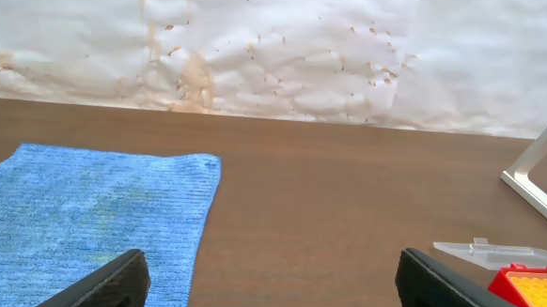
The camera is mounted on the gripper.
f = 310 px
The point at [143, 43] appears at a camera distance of 21.7 inches.
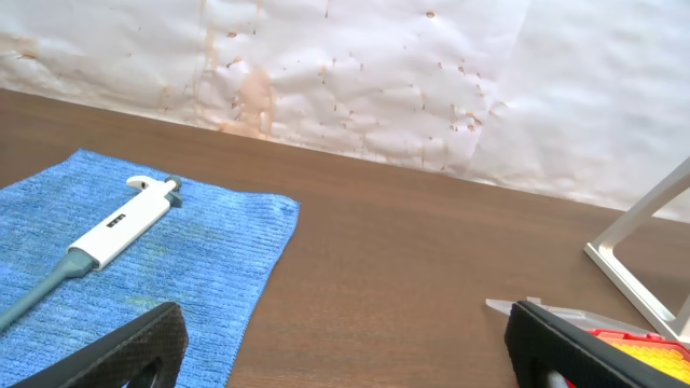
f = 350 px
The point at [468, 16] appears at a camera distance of 20.7 inches.
